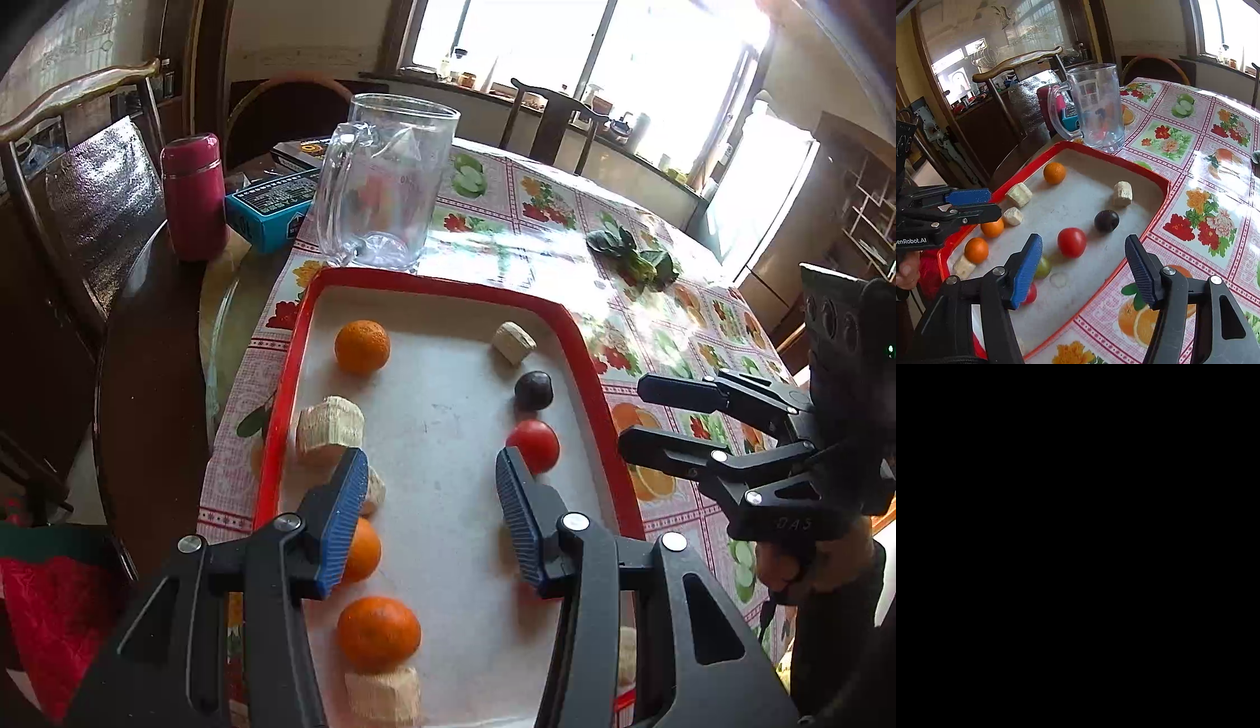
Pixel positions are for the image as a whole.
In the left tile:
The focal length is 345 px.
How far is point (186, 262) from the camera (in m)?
0.299
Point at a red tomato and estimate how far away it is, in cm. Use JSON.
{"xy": [533, 446], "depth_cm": 18.7}
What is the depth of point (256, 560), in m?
0.060
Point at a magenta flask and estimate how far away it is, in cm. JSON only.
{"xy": [194, 196], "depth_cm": 24.8}
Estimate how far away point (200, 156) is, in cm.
22.7
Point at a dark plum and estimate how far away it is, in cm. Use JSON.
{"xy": [533, 390], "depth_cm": 22.2}
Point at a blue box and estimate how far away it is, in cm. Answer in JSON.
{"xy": [269, 210], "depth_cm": 26.8}
